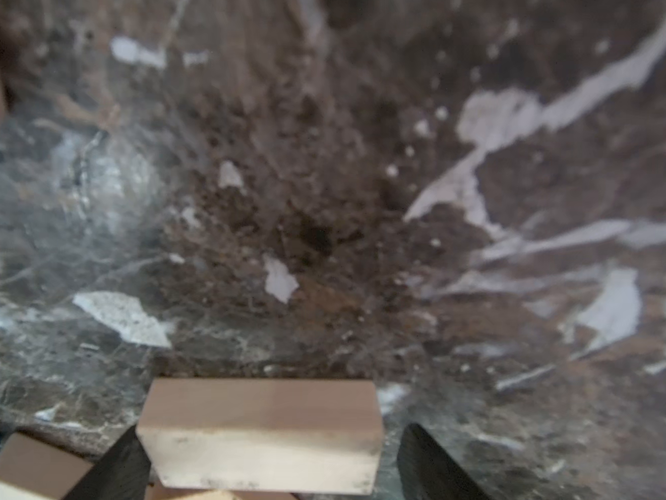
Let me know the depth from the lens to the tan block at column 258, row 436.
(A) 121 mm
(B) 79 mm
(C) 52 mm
(B) 79 mm
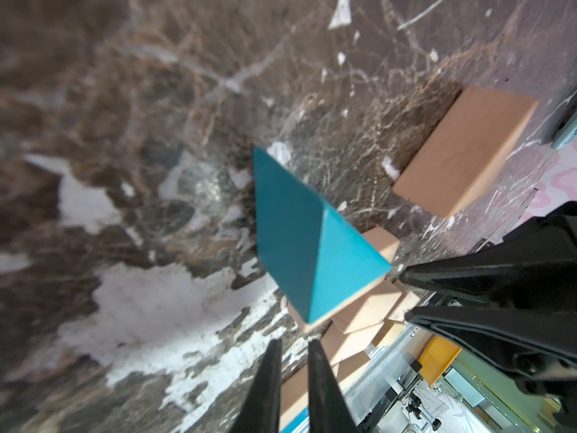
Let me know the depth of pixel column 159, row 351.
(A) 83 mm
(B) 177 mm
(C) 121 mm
(A) 83 mm
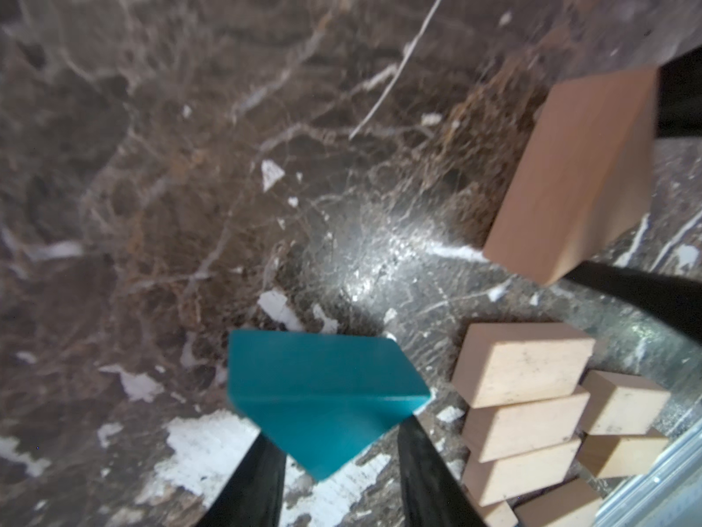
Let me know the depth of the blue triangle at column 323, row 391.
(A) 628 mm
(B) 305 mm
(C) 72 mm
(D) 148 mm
(C) 72 mm
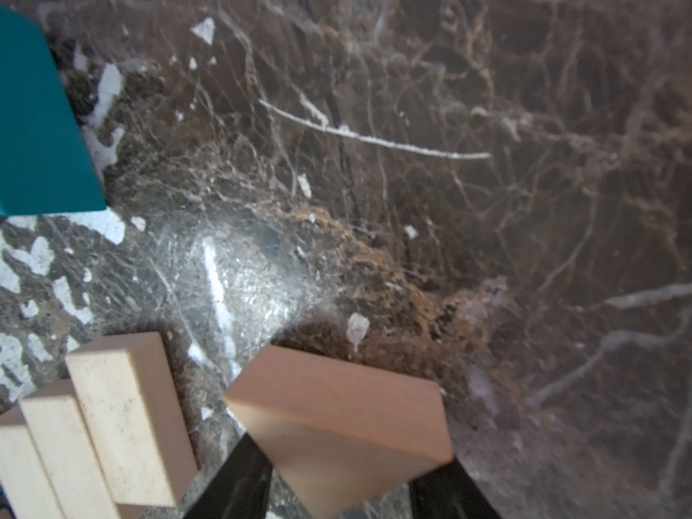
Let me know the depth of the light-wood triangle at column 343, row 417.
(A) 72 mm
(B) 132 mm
(A) 72 mm
